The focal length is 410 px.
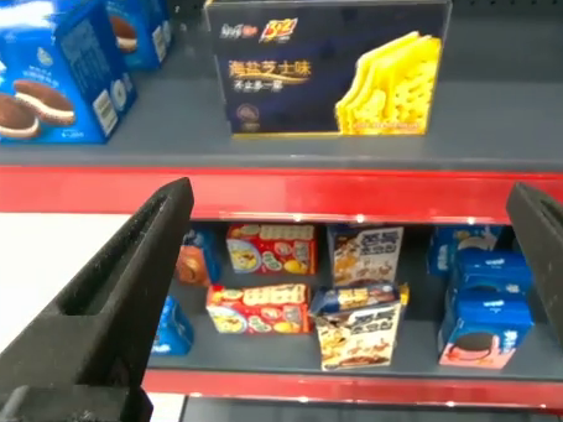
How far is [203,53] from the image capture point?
0.43 meters

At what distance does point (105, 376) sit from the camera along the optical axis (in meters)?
0.08

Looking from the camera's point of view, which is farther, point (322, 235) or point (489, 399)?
point (322, 235)

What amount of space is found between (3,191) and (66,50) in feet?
0.42

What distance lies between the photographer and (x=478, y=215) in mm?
296

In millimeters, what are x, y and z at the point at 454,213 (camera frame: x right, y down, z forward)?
(133, 2, 296)

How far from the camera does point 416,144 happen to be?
1.014ft

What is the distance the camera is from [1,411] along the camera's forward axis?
64 mm

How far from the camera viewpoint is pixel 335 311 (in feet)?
1.62

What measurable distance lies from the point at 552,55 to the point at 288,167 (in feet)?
1.04

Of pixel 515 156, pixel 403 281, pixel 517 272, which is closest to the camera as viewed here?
pixel 515 156

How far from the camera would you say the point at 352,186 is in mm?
294

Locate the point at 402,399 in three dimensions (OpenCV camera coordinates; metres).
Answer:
(0.181, 0.281, 0.578)

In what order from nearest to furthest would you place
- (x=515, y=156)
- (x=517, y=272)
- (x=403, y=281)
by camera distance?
1. (x=515, y=156)
2. (x=517, y=272)
3. (x=403, y=281)

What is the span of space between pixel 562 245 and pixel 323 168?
0.727ft

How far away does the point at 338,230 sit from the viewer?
0.58 m

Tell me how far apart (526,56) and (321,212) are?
0.29 m

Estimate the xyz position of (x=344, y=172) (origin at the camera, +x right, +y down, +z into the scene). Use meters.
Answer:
(0.047, -0.028, 0.295)

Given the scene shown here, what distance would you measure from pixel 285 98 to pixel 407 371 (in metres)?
0.46

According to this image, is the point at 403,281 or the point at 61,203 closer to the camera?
the point at 61,203

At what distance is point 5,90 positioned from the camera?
30.8 cm

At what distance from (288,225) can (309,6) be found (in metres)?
0.42
